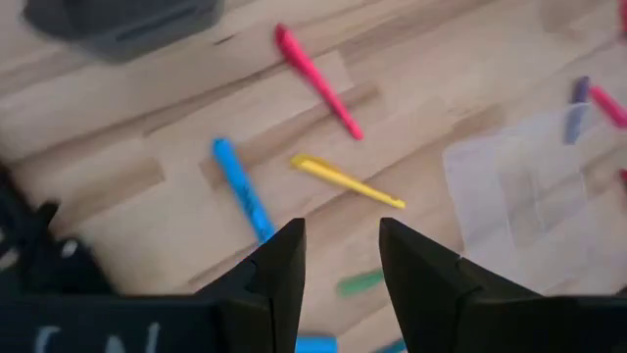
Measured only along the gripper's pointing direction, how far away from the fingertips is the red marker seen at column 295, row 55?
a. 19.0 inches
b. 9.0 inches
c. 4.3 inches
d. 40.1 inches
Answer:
b
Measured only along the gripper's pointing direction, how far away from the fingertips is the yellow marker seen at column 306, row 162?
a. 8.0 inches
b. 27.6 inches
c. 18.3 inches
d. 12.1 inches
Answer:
a
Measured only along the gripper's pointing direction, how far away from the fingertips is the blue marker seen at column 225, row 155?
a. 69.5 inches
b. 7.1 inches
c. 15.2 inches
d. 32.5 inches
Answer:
b
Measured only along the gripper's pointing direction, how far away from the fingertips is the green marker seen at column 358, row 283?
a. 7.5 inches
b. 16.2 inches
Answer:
a
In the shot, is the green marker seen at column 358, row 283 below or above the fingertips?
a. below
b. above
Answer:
a
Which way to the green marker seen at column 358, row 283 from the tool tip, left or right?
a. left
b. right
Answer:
b
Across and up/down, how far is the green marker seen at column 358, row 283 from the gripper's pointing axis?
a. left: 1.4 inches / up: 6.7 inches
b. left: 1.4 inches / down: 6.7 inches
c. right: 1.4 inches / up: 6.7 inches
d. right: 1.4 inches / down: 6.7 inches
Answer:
d
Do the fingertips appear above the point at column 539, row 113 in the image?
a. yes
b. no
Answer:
b
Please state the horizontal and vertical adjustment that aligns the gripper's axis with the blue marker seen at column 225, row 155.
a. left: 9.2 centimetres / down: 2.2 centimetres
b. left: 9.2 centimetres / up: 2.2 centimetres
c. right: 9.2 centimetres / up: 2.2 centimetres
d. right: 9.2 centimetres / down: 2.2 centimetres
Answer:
a
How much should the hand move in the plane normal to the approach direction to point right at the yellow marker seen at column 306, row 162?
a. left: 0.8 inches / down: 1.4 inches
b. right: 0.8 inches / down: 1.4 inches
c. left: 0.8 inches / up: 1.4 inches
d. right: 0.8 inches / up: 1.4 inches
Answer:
a
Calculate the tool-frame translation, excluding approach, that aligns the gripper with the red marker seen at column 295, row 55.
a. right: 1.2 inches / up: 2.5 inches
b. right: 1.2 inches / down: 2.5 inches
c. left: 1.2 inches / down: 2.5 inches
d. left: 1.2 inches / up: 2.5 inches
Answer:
d
